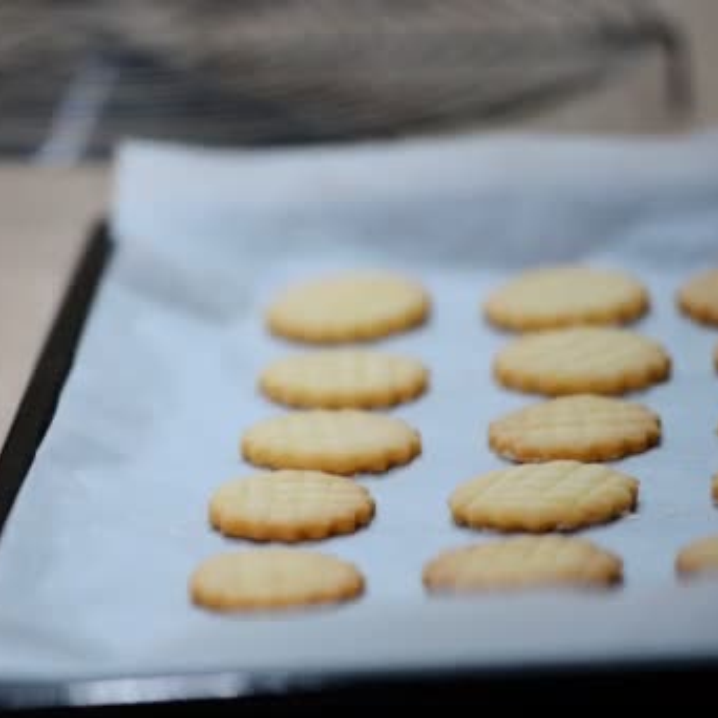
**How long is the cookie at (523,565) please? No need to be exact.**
5 cm

